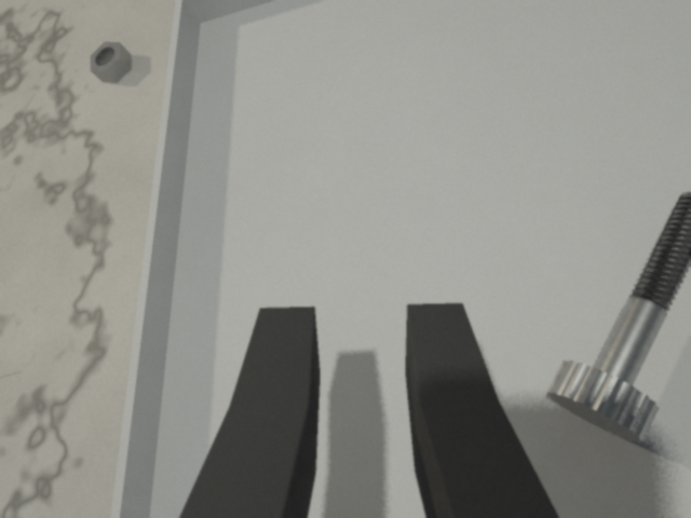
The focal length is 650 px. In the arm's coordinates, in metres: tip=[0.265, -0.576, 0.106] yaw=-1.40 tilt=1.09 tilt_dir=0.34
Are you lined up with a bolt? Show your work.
Bolt: pixel (631, 340)
Going straight down, the gripper lands at: (427, 396)
Gap right in the image ≈ 0.044 m
Gap up in the image ≈ 0.004 m
Image right, in the arm's axes = (cos(yaw), sin(yaw)) = (cos(-1.40), sin(-1.40)) = (0.170, -0.985)
Image up, in the arm's axes = (-sin(yaw), cos(yaw)) = (0.985, 0.170)
Move = gap right · image right + gap up · image up = 0.044 · (0.170, -0.985) + 0.004 · (0.985, 0.170) = (0.011, -0.043) m
Goal = tip + move = (0.265, -0.576) + (0.011, -0.043) = (0.276, -0.619) m
Distance to move = √(0.011² + (-0.043)²) = 0.044 m
Lined up (within 0.02 m)? 0.044 ≥ 0.02, so no
